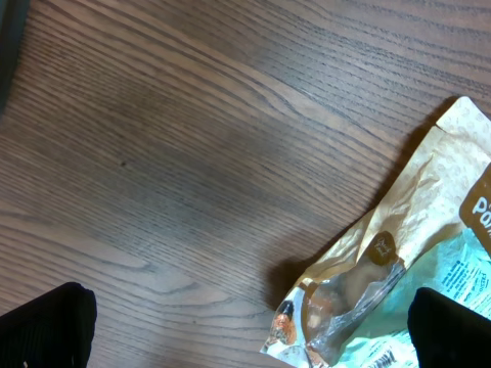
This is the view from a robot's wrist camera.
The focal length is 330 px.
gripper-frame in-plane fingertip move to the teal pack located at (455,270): right by 13 cm, then down by 6 cm
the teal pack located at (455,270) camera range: 20 cm
